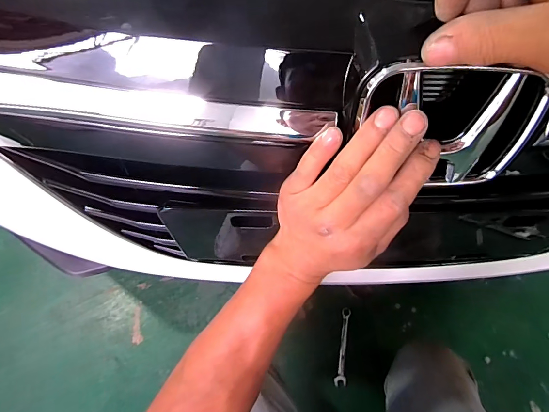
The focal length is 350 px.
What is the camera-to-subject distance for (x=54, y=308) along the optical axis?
3.076ft

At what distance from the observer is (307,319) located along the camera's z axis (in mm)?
884

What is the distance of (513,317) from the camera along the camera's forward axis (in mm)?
871

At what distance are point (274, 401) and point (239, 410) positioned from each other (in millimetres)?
298

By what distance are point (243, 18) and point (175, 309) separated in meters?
0.844

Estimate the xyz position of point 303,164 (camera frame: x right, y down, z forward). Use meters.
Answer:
(0.021, -0.029, 0.242)

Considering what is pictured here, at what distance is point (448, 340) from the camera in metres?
0.858

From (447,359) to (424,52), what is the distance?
0.657 meters

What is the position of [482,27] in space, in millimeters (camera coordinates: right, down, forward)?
(100, -85, 161)

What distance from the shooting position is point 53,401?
830 millimetres

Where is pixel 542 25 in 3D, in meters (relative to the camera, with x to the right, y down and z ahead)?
(0.114, -0.076, 0.140)

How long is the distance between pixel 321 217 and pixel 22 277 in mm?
1035

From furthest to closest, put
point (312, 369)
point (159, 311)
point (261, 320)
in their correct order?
point (159, 311)
point (312, 369)
point (261, 320)

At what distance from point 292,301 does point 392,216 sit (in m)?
0.125

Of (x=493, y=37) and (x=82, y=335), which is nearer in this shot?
(x=493, y=37)

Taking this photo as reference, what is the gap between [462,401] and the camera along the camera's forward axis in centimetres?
57.0

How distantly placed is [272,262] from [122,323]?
2.446ft

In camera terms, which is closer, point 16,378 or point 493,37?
point 493,37

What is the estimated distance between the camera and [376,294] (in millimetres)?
906

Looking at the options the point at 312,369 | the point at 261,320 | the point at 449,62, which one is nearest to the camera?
the point at 449,62

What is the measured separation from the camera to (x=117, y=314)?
3.000 feet

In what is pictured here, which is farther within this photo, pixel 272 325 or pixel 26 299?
pixel 26 299

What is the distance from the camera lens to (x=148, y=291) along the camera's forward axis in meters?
0.940
